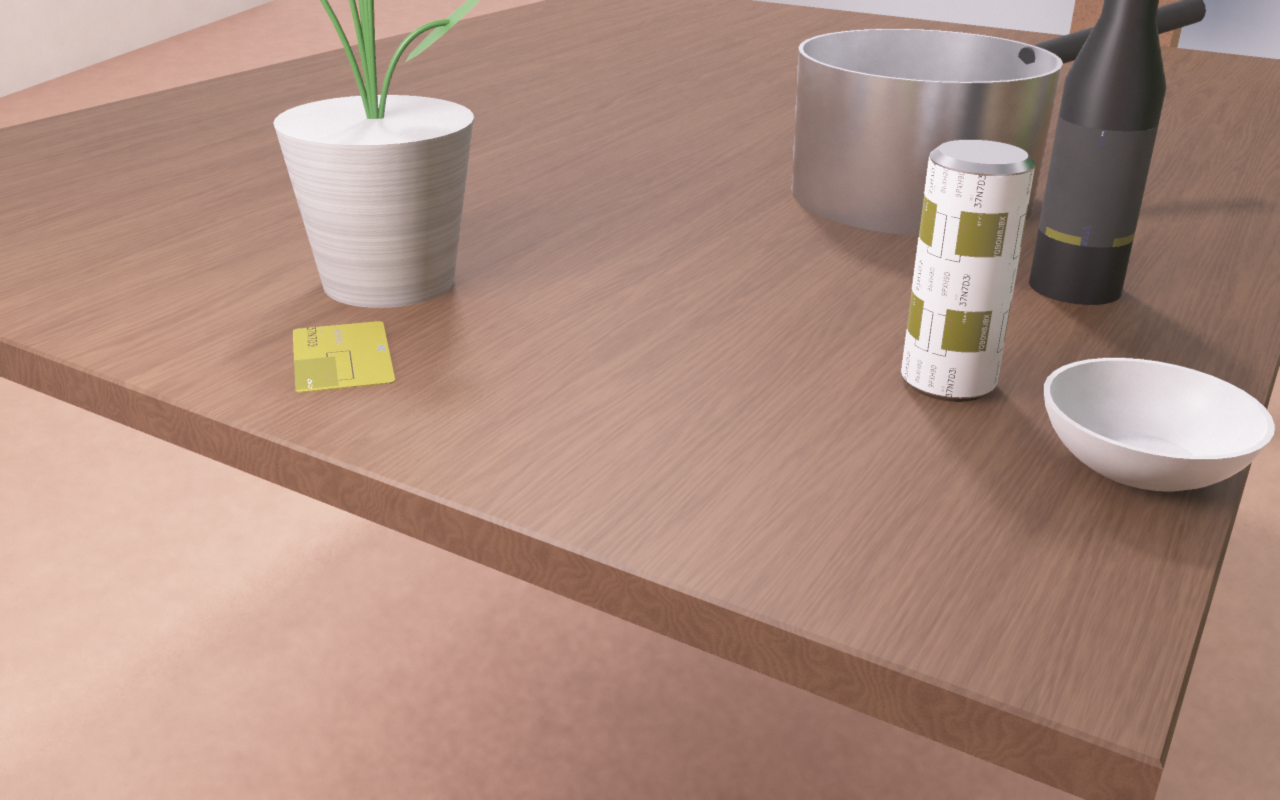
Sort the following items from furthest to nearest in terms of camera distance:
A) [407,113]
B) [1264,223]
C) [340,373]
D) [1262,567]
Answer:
1. [1262,567]
2. [1264,223]
3. [407,113]
4. [340,373]

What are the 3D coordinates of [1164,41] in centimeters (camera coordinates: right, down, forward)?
(75.7, -51.8, 173.4)

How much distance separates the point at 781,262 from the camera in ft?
2.78

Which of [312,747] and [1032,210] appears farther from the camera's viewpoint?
[312,747]

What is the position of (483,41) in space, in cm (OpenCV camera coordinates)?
(-19.8, -45.4, 152.0)

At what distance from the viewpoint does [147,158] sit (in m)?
1.04

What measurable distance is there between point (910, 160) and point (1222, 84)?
707 mm

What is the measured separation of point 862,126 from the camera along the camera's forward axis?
2.885 feet

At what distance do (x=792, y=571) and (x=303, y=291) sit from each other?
41.8 cm

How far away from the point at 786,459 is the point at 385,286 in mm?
297

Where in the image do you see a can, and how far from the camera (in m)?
(966, 268), 0.622 m

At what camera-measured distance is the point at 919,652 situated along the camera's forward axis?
18.56 inches

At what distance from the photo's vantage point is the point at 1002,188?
60.2 centimetres

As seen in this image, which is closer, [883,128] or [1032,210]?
[883,128]

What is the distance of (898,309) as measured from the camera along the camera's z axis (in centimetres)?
77.5

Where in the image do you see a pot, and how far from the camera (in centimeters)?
(902, 121), 86.4 centimeters

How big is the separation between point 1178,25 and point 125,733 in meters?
1.23

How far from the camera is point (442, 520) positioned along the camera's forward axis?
1.868 feet

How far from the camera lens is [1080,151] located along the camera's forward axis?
74.9cm
